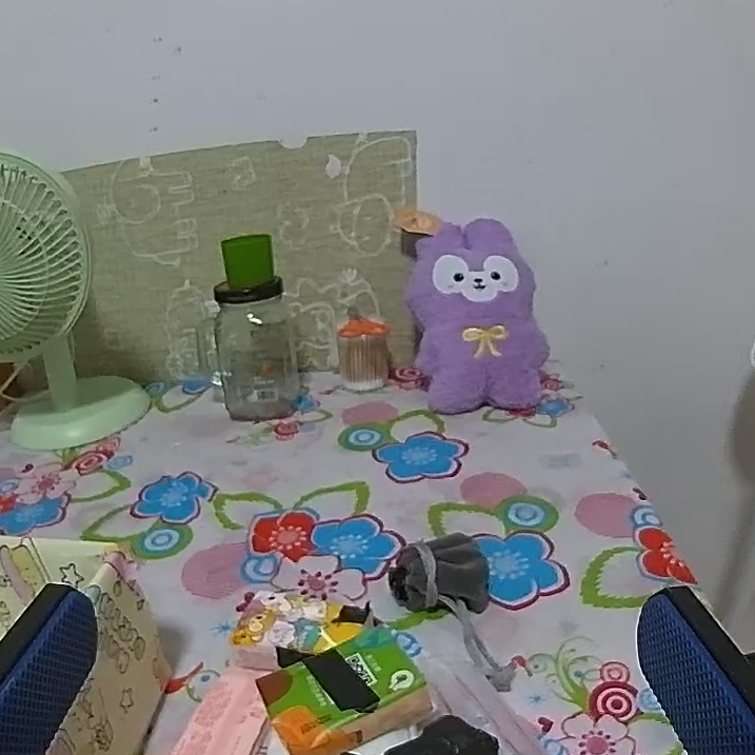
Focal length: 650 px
Q1. In actual dimensions, is the green packet or the purple plush toy shorter in length?
A1. the green packet

Q2. Considering only the image's vertical axis, to reach the purple plush toy, which way does the green packet need to move?
A2. up

Q3. If the robot picked up the green packet, which horizontal direction would it need to carry it to reach the purple plush toy?
A3. right

Q4. which direction in depth does the purple plush toy travel to get to the green packet: farther from the camera or closer to it?
A4. closer

